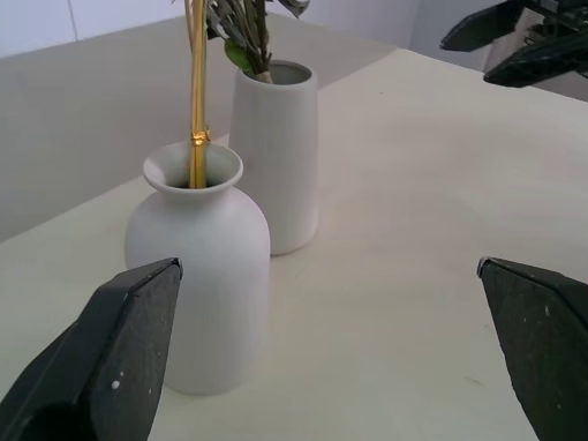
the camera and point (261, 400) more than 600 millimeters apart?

No

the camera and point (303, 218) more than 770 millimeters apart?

No

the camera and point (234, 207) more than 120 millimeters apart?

Yes

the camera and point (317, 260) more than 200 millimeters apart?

Yes

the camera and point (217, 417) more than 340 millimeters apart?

No

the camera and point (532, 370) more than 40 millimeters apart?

Yes

